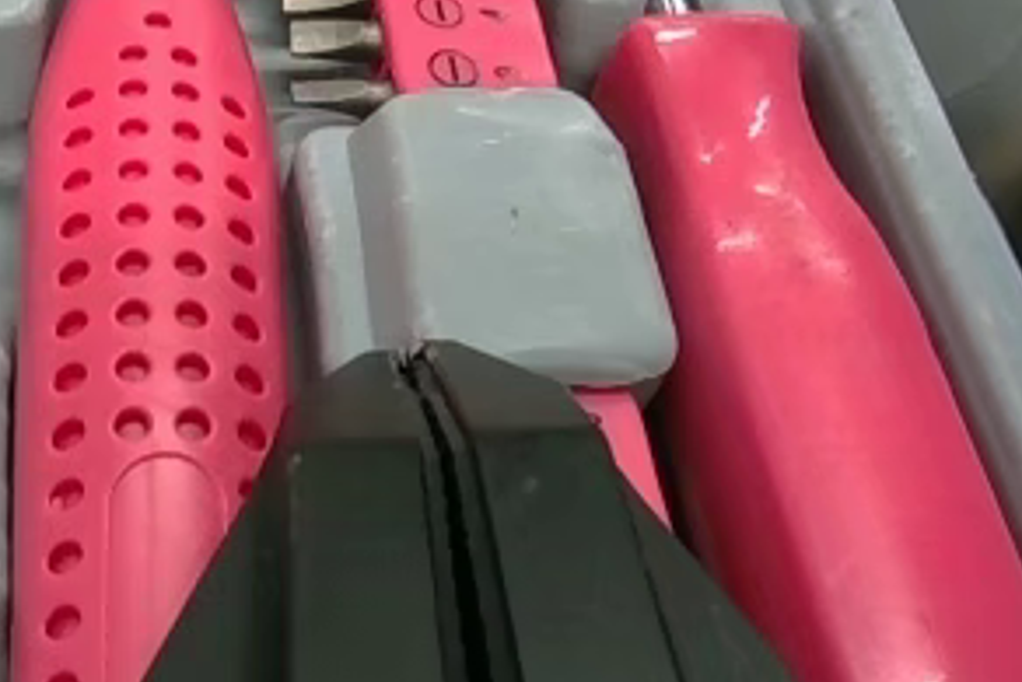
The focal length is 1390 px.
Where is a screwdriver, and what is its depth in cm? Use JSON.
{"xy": [841, 505], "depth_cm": 9.2}
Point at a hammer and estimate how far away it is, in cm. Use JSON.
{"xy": [148, 382], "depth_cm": 9.5}
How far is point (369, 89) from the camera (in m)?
0.125
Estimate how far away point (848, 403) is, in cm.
9.7
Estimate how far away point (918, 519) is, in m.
0.091
